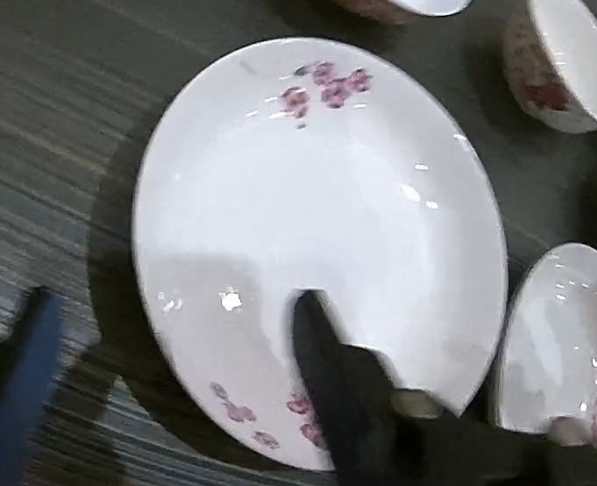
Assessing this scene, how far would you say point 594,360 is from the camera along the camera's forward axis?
33.5cm

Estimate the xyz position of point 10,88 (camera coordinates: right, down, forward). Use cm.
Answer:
(-11.8, -6.3, 19.3)

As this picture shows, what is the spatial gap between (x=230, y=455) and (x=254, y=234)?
9.4 centimetres

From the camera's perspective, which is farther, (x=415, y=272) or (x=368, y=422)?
(x=415, y=272)

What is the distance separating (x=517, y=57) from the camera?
12.72 inches

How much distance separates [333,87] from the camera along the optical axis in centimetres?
25.2

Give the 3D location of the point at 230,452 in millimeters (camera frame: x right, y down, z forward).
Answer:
(-24, 86, 209)

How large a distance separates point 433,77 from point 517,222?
106 millimetres

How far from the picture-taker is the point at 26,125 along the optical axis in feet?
0.64

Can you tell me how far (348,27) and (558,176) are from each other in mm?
197

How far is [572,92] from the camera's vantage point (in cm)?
30.0

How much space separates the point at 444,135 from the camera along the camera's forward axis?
0.27m

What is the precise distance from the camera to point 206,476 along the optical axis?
202 mm

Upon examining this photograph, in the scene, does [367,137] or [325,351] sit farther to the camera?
[367,137]

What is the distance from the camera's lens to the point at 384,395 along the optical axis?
86 millimetres

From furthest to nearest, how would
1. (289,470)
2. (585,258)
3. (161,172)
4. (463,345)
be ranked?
1. (585,258)
2. (463,345)
3. (289,470)
4. (161,172)

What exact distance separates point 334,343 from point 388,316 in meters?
0.16

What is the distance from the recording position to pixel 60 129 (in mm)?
201

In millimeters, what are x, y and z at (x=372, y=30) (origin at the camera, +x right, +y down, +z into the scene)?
(48, -124, 304)

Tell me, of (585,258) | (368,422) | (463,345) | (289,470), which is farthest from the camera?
(585,258)

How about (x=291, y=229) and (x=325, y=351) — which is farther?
(x=291, y=229)

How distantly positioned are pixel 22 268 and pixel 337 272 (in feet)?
0.45

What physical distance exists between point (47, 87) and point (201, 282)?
0.10m
